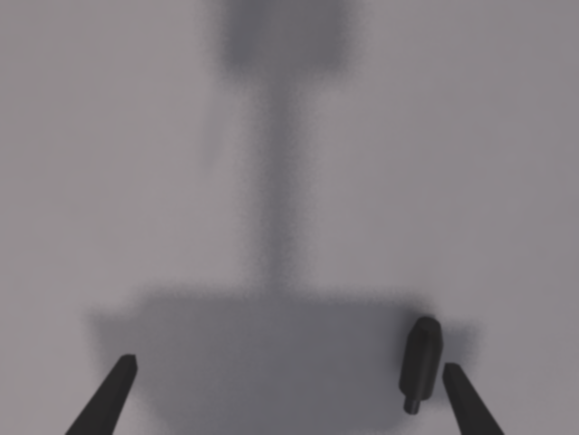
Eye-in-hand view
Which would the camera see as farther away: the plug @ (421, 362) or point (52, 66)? The plug @ (421, 362) lies farther out.
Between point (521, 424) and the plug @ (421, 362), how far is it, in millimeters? Roughly 61 mm.
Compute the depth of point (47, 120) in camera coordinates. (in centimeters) About 13.1 cm from the camera.
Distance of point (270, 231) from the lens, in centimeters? I'd say 14.3 cm.
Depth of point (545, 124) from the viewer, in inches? Close to 4.9 in.
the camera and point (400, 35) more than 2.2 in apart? Yes.
